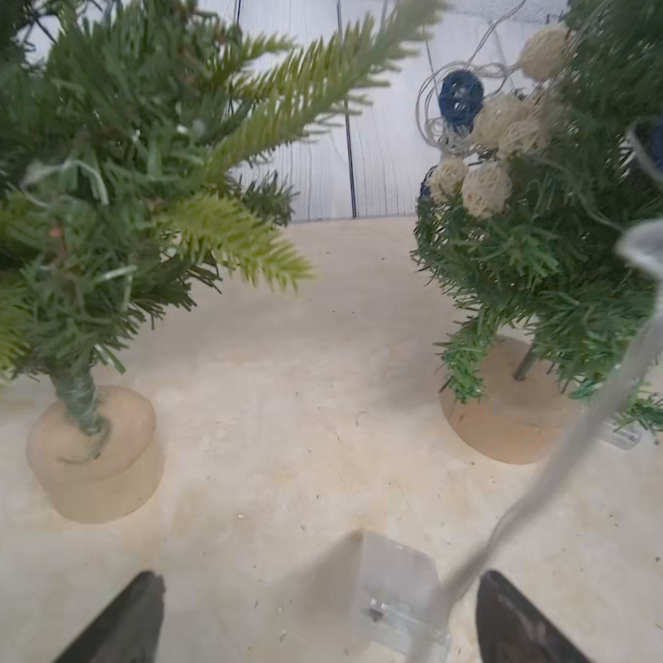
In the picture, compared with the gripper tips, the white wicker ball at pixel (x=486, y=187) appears higher.
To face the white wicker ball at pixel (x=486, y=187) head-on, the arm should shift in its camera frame up.
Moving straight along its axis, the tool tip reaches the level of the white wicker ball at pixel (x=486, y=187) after 8 inches.
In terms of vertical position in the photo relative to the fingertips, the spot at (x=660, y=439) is further up.
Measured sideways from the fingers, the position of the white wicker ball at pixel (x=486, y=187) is 4 inches to the right.
